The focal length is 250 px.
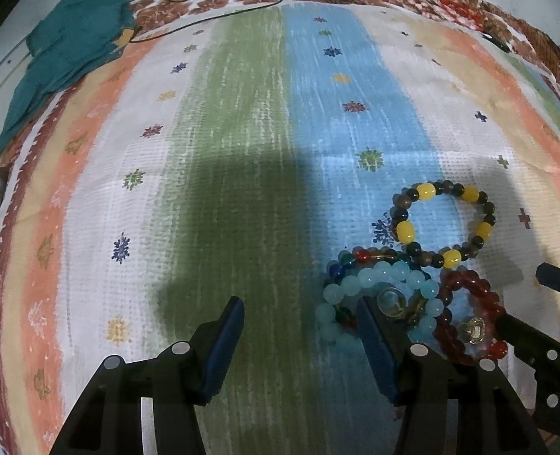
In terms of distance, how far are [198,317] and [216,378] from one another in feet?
0.22

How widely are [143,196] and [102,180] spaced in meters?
0.06

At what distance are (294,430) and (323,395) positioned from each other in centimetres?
2.8

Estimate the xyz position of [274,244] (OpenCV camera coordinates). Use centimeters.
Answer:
(-0.4, 1.1, 15.1)

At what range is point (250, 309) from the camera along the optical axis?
135 millimetres

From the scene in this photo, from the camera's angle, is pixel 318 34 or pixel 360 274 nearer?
pixel 360 274

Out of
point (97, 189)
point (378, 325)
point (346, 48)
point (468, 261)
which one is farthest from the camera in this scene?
point (346, 48)

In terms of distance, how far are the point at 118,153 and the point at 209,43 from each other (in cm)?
20.8

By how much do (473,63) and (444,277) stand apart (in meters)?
0.38

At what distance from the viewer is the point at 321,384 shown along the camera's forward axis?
0.12m

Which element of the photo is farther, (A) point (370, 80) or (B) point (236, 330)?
(A) point (370, 80)

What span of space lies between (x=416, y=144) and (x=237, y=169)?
143 mm

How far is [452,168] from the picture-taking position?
159 mm

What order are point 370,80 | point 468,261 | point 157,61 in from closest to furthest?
point 468,261 → point 370,80 → point 157,61

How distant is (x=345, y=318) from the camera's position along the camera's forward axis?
5.10 inches

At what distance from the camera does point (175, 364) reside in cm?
6.7

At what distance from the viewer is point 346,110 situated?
19.1cm

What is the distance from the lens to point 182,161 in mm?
182

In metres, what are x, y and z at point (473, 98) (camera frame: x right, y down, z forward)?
(0.225, -0.161, 0.196)

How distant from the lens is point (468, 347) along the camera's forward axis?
111 mm

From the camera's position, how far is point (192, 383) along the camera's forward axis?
63 mm

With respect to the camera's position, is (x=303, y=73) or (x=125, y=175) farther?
(x=303, y=73)

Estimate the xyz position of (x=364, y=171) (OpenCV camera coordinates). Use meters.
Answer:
(0.060, -0.041, 0.166)
